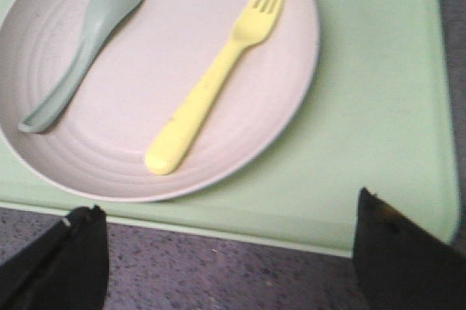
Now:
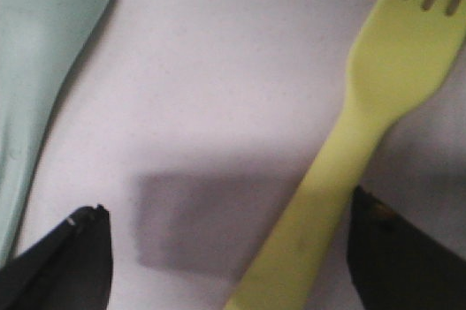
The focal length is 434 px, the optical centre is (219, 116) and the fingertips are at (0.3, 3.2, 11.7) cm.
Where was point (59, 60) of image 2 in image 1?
[113, 19]
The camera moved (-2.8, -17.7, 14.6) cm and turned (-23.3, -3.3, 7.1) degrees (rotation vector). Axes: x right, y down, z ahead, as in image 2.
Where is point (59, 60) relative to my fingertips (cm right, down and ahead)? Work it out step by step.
Match in image 1: (113, 19)
Lens distortion: small
Corrected for the turn = (113, 19) rotated by (23.3, 3.3, -7.1) degrees = (96, -178)
Disparity in y = -178 - 60 = -238 px
Pixels from centre = -178 - 116 = -294 px
Depth = (focal length · move down - pixels from centre · move ahead) / disparity = (434 · (-17.7) - (-294) · 14.6) / (-238) = (-7681.8 - (-4292.4)) / (-238) = -3389.4 / (-238) = 14.2 cm
Right of the camera = (x - centre x) · depth / focal length = (59 - 219) · 14.2 / 434 = -5.2 cm
Down from the camera = (y - centre y) · depth / focal length = (60 - 116) · 14.2 / 434 = -1.8 cm
From the fingertips = (right, down, depth) - fingertips = (-5.2, -1.8, 14.2) - (0.3, 3.2, 11.7) = (-5.5, -5.0, 2.5) cm
Between the fingers? no
